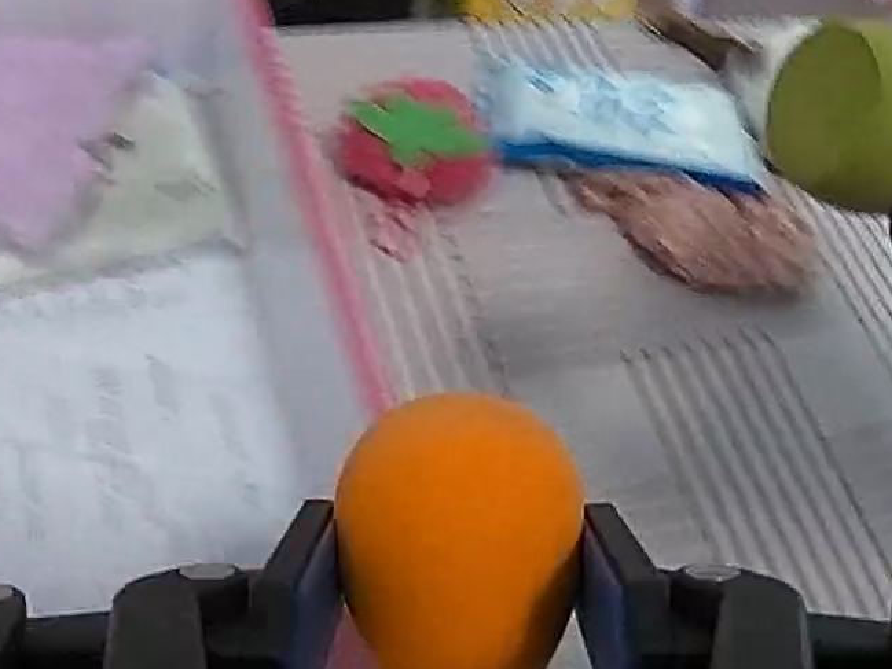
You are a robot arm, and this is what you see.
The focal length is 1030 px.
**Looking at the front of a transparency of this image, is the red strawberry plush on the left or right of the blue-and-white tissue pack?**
left

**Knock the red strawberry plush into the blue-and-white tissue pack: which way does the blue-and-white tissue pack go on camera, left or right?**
right

